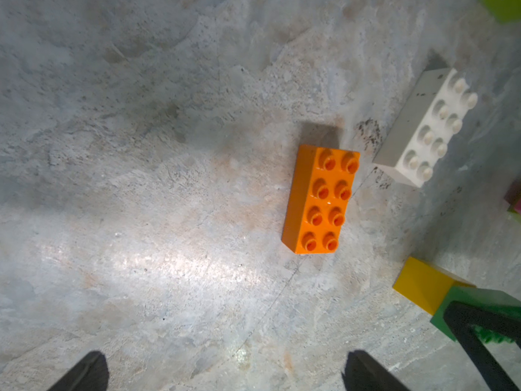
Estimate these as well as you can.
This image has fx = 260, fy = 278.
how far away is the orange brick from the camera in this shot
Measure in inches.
5.8
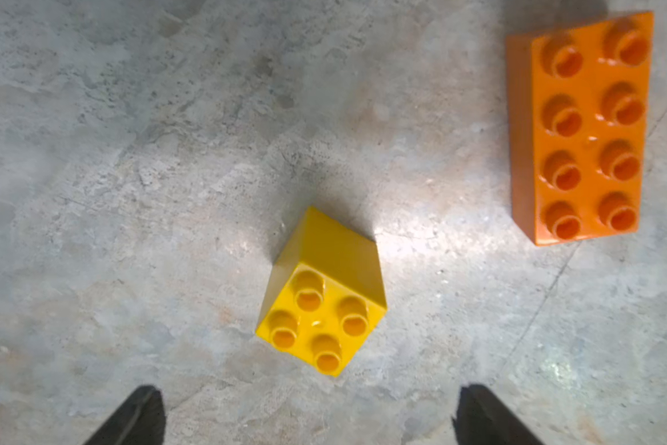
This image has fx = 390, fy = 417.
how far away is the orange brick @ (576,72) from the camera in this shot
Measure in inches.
4.2
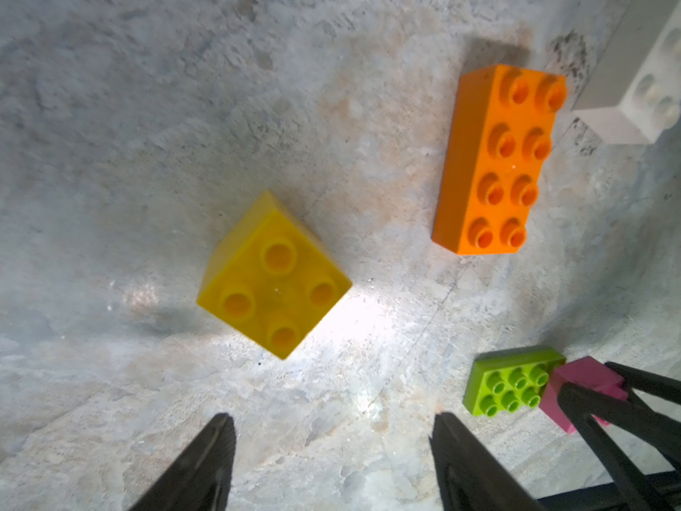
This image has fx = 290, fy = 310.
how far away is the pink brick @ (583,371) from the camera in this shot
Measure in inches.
6.9
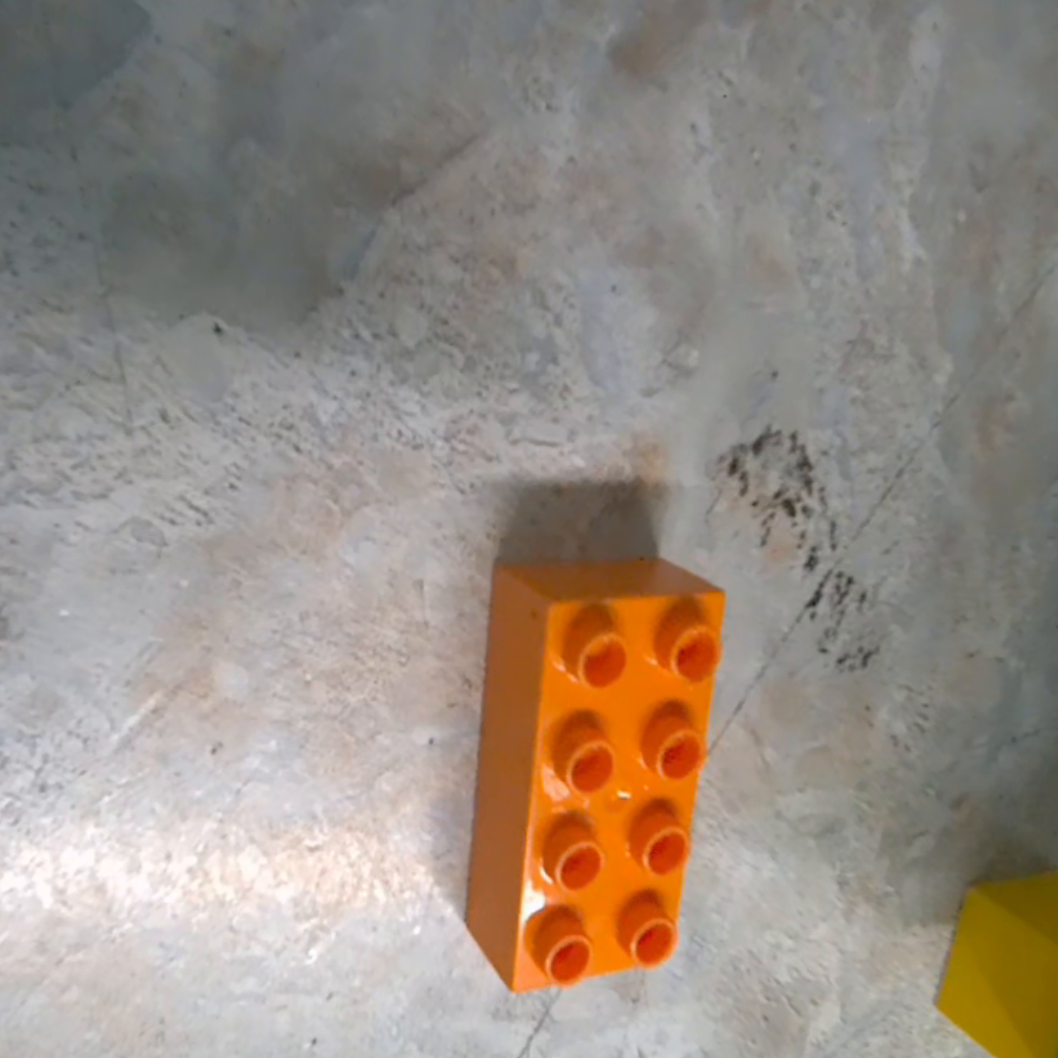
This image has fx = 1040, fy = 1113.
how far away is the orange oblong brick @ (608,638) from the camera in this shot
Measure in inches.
6.0
